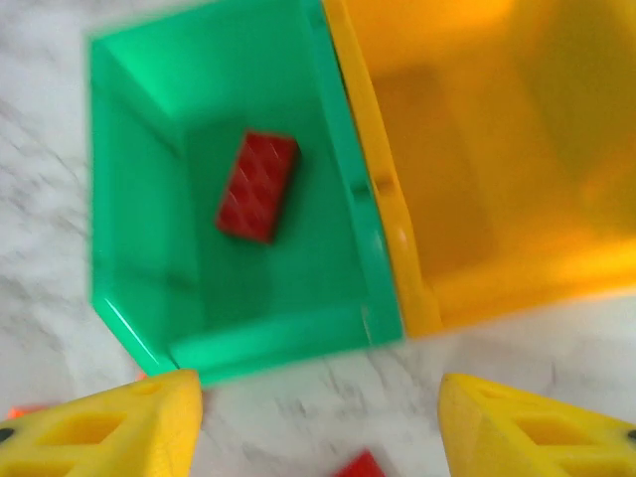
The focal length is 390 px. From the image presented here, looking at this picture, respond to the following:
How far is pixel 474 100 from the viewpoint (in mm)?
235

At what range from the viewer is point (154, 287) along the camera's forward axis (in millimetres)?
183

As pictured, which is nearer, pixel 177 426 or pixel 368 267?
pixel 177 426

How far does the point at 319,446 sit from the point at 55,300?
18.9 cm

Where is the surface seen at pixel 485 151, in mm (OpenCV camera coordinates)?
(97, -52, 225)

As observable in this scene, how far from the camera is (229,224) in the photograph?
0.717 feet

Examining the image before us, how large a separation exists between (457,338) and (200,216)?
0.541 feet

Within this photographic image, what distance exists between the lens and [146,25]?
0.198m

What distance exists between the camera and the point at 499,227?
0.211 m

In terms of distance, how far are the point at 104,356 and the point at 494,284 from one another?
21.9cm

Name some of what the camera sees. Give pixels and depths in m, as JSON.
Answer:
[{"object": "red brick", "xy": [256, 185], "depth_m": 0.221}, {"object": "containers", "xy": [249, 329], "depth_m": 0.178}]

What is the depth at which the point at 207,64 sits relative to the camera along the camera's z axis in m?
0.225

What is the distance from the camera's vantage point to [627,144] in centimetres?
17.3

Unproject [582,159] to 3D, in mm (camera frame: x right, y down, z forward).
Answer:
(140, -44, 205)

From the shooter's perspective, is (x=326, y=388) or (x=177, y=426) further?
(x=326, y=388)

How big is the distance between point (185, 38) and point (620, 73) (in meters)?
0.209

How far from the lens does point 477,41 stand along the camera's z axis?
245 millimetres

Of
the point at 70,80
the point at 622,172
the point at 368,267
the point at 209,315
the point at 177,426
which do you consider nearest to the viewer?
the point at 177,426
